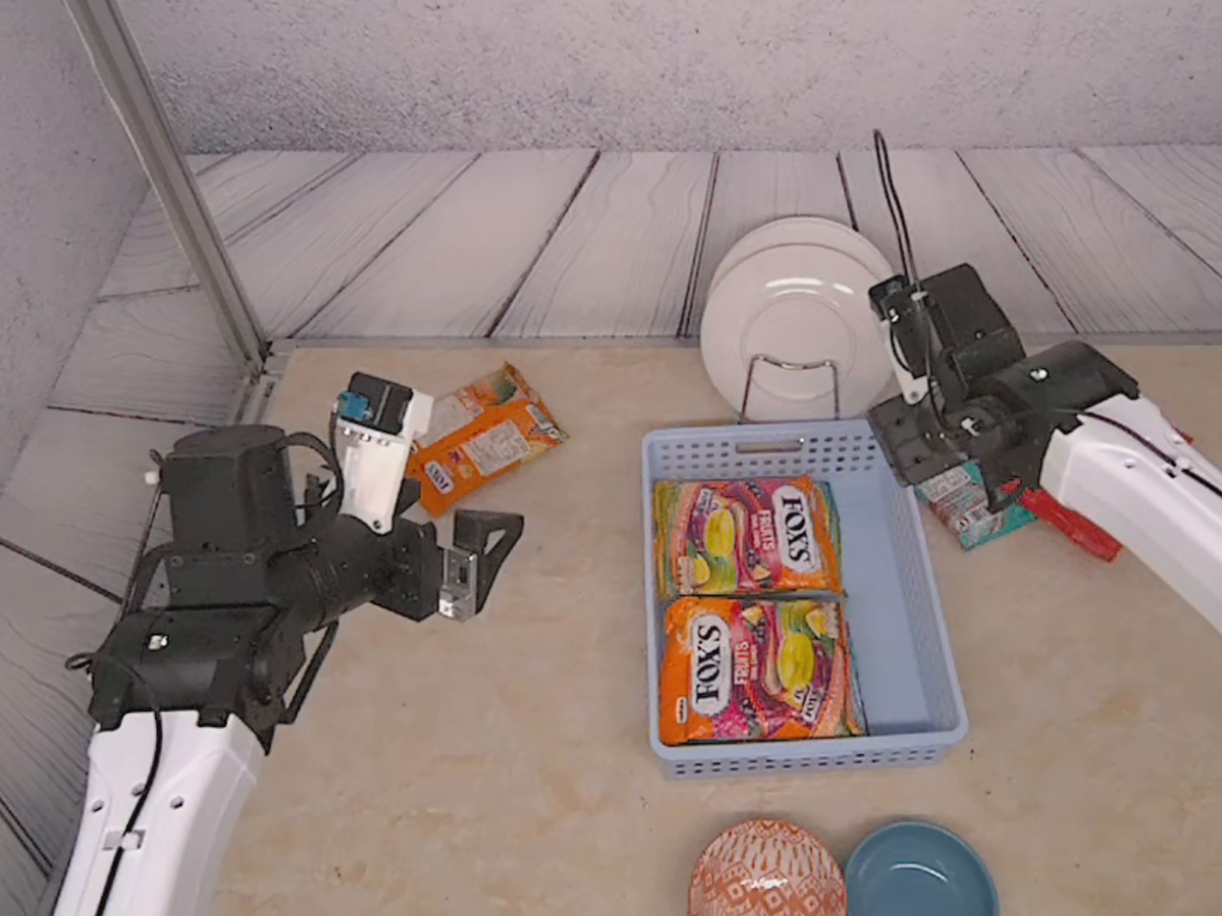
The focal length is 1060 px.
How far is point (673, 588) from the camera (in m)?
0.983
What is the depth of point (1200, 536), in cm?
53.3
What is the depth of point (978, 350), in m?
0.666
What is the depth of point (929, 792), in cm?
89.4
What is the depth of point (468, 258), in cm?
118.0
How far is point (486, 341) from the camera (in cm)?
126.8
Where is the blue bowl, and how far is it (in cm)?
(922, 899), 82.7 cm
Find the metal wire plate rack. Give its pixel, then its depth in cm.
(760, 360), 104.3 cm
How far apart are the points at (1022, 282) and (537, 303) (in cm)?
55.4
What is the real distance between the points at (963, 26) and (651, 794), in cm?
73.8
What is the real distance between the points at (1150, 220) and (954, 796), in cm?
64.7
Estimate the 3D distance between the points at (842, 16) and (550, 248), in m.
0.396
